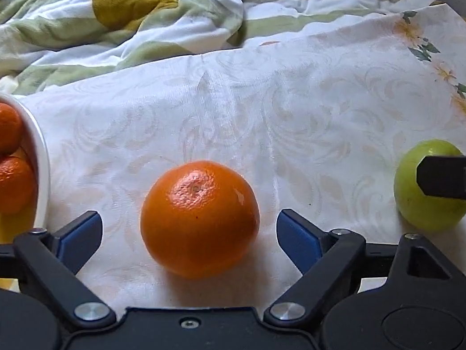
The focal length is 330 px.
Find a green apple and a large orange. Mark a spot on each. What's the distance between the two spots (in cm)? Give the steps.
Green apple: at (430, 213), depth: about 13.6 cm
Large orange: at (200, 211), depth: about 13.3 cm
Difference across the image: about 12.1 cm
Depth difference = 13.6 - 13.3 = 0.3 cm
Straight-line distance = sqrt(difference across the image^2 + depth difference^2) = sqrt(12.1^2 + 0.3^2) = 12.1 cm
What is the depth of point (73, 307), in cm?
6.2
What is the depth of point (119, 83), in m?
0.25
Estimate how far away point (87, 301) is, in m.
0.07
